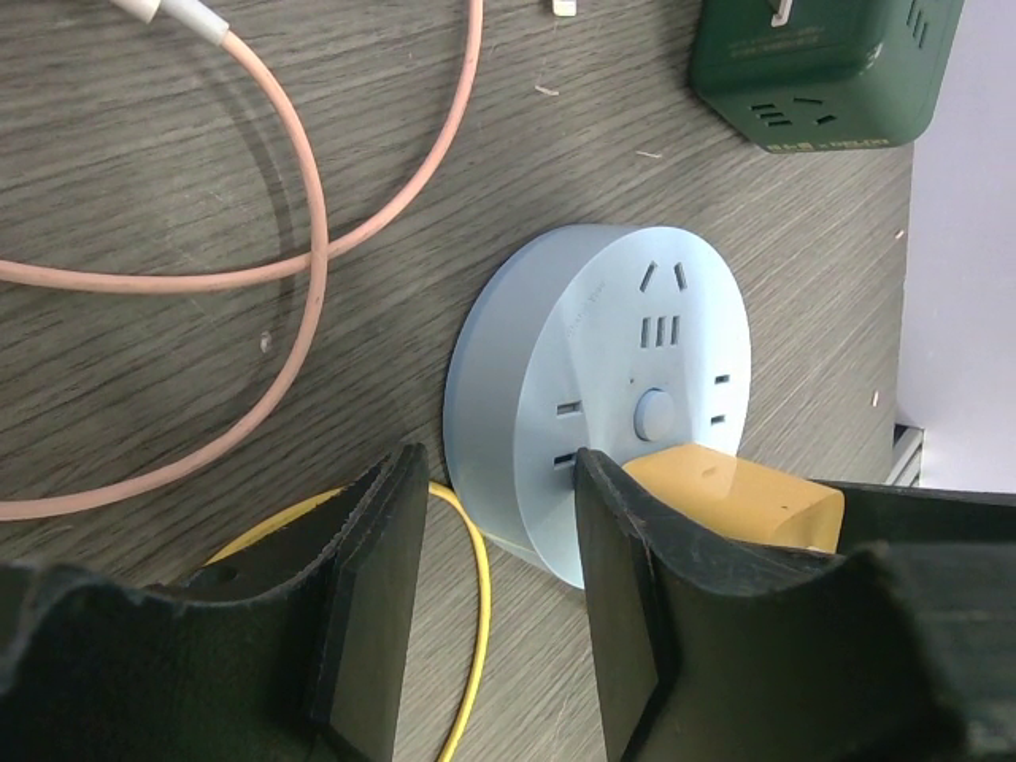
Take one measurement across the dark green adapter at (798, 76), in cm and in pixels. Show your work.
Physical span ≈ 7.4 cm
Edges: (688, 76), (943, 76)
Apparent span = 943 − 688 = 255 px
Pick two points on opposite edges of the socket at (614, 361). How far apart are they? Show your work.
Physical span ≈ 9.8 cm
Edges: (460, 498), (725, 263)
Apparent span = √((725 − 460)² + (498 − 263)²) = 354 px
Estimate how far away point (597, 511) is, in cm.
11.0
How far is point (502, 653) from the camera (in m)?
0.195
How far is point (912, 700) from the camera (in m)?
0.032
